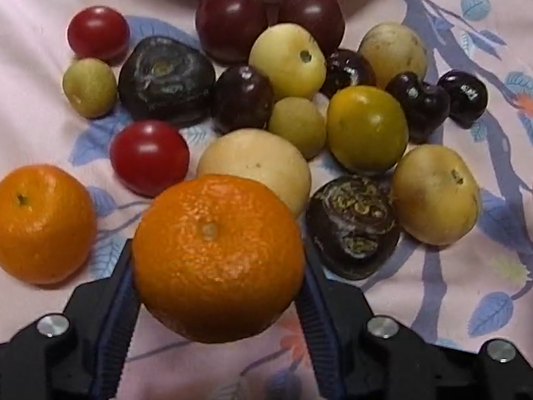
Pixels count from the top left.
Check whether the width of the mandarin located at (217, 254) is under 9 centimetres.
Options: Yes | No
Yes
